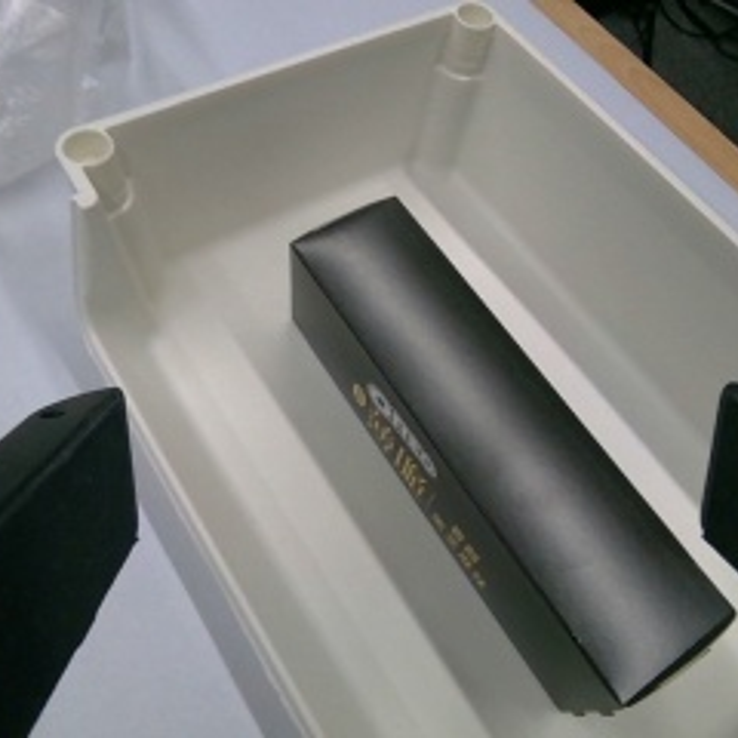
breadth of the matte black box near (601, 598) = 6 centimetres.
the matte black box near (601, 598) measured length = 18 centimetres.
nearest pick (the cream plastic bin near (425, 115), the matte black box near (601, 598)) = The matte black box.
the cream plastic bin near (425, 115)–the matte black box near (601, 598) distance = 23 centimetres.
